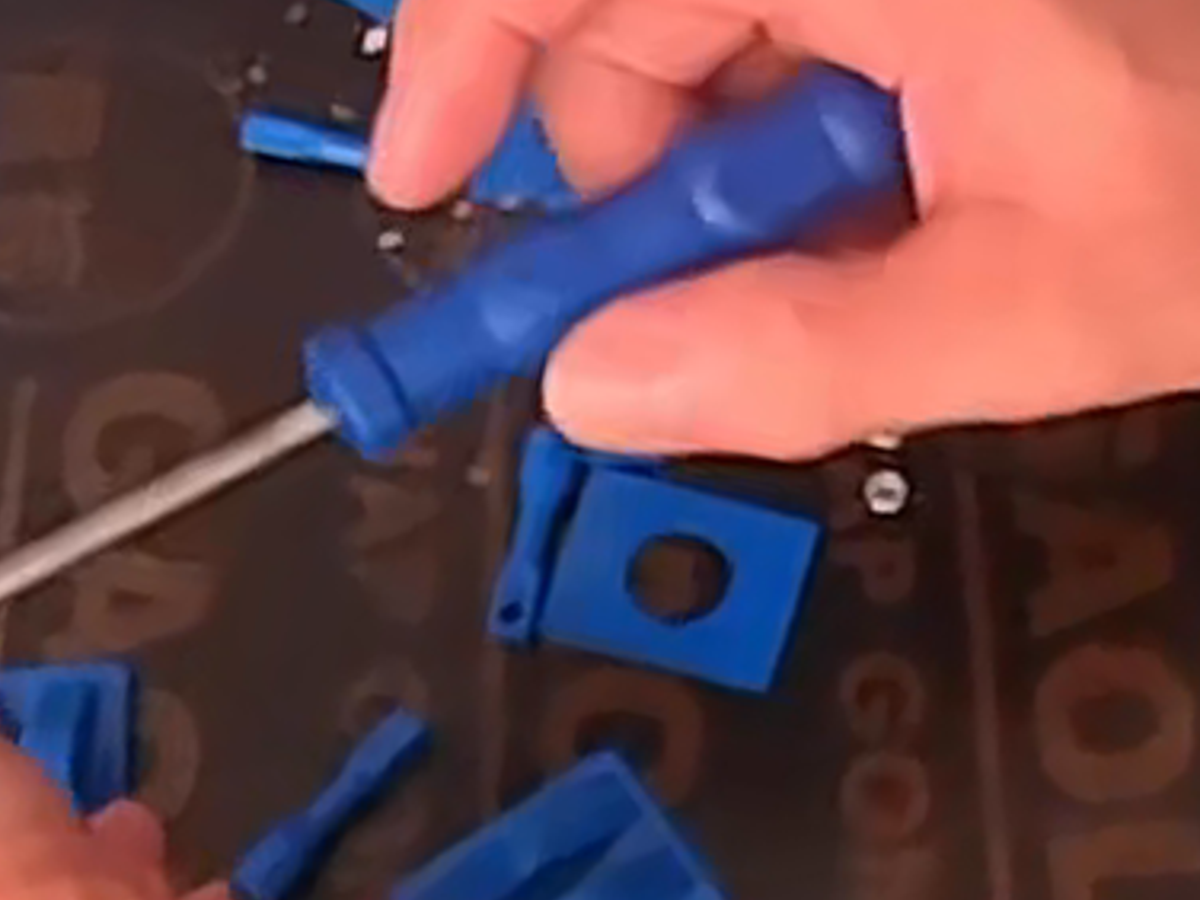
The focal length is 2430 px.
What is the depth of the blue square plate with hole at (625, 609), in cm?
40.9
